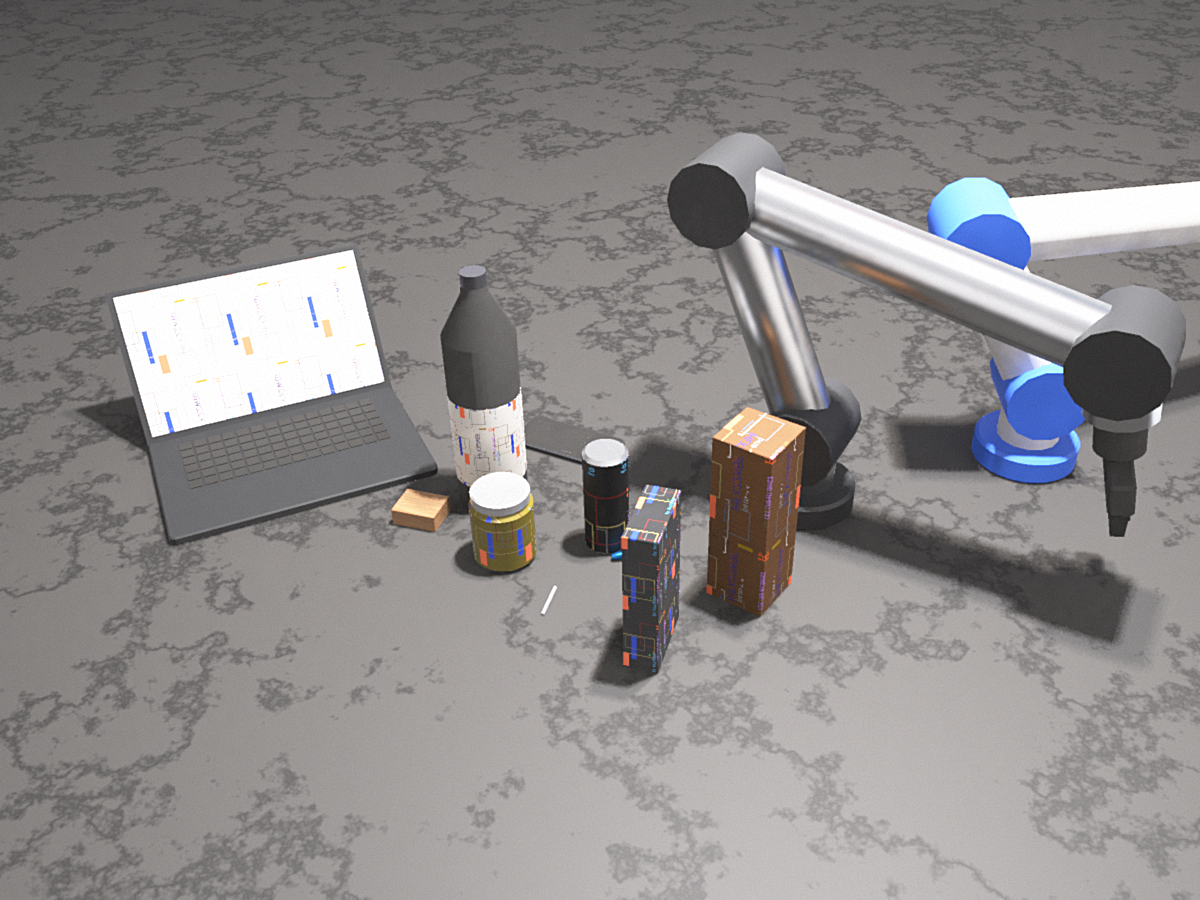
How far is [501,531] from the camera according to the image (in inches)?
50.61

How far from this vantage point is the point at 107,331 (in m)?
1.835

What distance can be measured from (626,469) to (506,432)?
16.0 cm

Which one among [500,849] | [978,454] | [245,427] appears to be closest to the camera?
[500,849]

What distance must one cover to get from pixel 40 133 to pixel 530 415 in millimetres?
1721

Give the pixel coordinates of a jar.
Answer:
[502,522]

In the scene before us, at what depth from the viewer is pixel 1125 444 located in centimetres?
114.2

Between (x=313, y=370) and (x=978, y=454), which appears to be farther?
(x=313, y=370)

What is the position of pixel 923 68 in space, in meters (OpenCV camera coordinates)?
(0.816, -0.962, 2.882)

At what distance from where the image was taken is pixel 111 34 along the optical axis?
3343mm

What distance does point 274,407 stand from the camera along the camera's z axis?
5.236ft

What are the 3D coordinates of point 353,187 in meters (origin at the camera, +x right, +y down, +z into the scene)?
(-0.500, -0.532, 2.317)

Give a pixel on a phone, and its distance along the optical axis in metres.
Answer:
(560, 438), 1.537 metres

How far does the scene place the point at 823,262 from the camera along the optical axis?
3.943ft

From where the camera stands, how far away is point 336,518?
141.8 centimetres

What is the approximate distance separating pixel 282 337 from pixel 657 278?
0.660 metres

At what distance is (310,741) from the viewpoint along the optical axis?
1125mm

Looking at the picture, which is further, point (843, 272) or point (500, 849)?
point (843, 272)

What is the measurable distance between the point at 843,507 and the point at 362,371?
70.8cm
